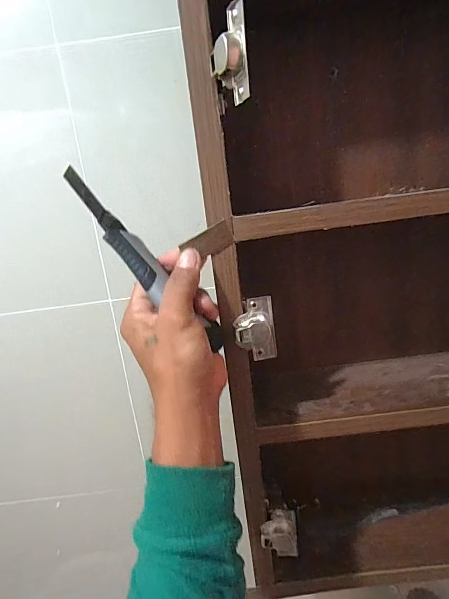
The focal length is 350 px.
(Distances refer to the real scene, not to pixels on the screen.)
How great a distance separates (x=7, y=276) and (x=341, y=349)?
0.98m

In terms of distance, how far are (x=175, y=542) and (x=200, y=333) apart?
143 mm

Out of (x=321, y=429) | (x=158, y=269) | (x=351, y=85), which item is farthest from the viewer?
(x=351, y=85)

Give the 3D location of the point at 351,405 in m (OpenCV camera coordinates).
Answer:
(0.137, 0.115, 0.382)

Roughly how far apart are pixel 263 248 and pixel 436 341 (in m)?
0.27

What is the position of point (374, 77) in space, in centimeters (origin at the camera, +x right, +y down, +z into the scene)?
(16.7, -24.6, 40.4)

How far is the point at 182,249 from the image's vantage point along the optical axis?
12.30 inches

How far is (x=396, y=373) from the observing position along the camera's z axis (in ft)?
1.44

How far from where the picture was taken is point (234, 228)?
12.41 inches

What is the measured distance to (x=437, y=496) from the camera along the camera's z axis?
471 millimetres

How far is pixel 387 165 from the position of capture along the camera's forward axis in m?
0.43

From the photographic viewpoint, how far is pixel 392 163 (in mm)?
434

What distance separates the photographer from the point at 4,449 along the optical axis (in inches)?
23.95

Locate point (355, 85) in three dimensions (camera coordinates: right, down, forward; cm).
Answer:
(14.6, -23.8, 40.4)

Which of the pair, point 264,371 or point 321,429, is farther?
point 264,371

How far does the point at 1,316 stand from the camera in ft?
2.02

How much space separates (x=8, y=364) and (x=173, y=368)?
51.0 cm

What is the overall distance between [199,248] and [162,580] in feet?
0.81

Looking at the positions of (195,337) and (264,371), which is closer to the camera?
(195,337)

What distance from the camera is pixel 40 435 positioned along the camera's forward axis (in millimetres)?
656

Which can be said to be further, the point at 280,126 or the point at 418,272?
the point at 418,272

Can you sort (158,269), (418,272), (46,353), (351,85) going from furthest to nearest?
(46,353) > (418,272) > (351,85) > (158,269)

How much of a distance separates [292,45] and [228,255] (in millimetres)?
239
